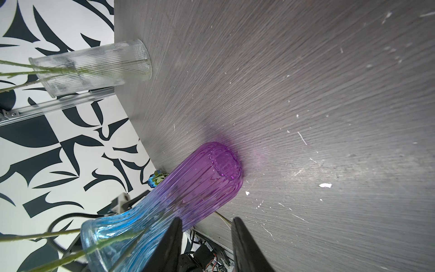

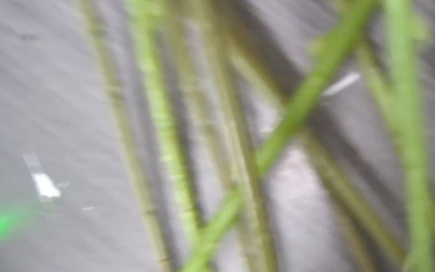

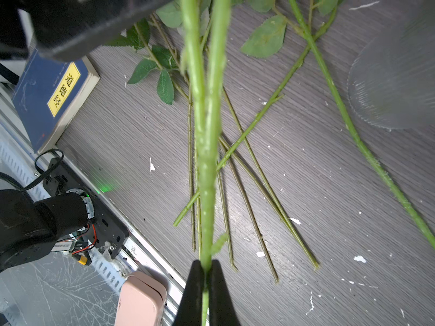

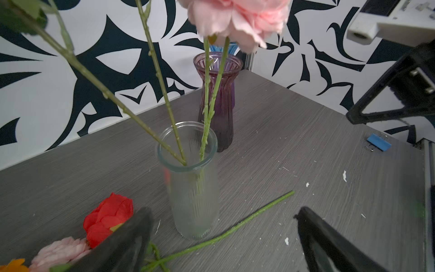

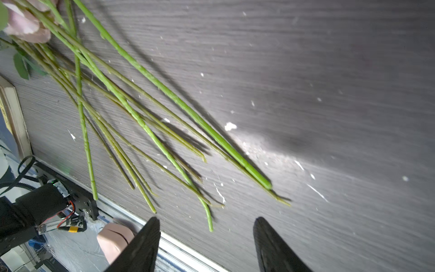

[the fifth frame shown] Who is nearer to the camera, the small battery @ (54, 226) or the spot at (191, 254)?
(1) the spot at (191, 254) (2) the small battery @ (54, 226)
1
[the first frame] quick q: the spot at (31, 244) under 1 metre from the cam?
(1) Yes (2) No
1
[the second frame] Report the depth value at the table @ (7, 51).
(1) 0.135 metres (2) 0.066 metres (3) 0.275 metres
1
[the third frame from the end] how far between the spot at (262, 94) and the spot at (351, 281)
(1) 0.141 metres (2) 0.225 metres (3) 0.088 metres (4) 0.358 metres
2
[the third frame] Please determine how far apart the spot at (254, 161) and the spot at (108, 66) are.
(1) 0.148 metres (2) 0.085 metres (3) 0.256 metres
3
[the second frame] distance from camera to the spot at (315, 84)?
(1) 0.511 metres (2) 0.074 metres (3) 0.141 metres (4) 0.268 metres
2
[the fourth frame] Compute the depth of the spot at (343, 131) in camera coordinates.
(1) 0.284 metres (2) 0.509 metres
2
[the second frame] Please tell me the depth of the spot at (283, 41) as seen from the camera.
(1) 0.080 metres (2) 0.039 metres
1
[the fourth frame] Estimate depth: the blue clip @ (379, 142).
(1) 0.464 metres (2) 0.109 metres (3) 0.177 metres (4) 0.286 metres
1
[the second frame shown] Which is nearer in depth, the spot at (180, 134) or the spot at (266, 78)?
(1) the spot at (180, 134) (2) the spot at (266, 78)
2
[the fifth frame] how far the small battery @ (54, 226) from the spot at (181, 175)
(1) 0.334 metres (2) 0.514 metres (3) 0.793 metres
1
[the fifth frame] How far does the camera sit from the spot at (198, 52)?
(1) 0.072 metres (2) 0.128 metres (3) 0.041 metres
2
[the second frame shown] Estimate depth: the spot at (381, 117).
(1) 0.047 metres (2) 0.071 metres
2
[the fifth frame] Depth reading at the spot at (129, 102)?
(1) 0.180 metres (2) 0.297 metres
1
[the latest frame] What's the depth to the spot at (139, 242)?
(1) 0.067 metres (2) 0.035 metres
1
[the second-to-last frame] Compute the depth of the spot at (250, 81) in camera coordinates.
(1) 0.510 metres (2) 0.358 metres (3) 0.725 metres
3
